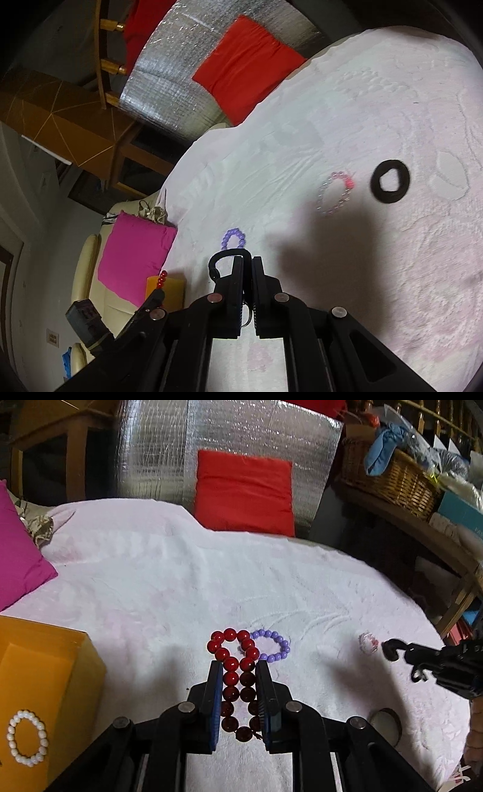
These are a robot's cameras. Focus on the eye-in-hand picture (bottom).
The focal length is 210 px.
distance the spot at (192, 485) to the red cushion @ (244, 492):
271mm
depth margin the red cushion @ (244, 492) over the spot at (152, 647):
501mm
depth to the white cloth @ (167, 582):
348mm
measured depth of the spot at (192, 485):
838mm
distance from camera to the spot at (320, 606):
370mm
